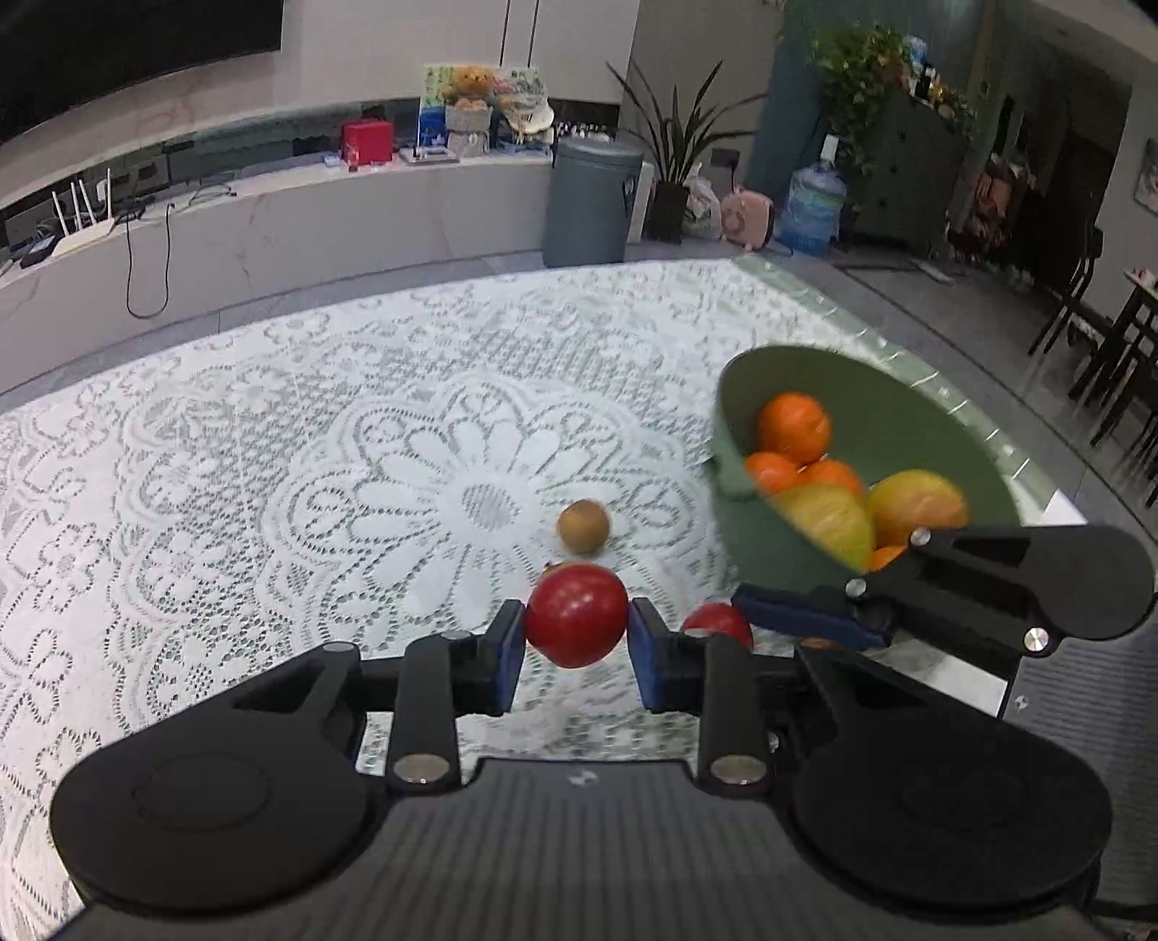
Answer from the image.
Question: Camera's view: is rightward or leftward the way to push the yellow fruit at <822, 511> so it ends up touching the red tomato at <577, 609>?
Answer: leftward

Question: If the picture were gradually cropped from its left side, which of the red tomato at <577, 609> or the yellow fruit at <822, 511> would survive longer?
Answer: the yellow fruit

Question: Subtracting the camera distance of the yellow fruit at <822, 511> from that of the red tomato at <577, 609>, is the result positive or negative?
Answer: negative

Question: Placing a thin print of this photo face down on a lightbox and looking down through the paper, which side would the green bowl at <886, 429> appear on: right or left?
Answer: left

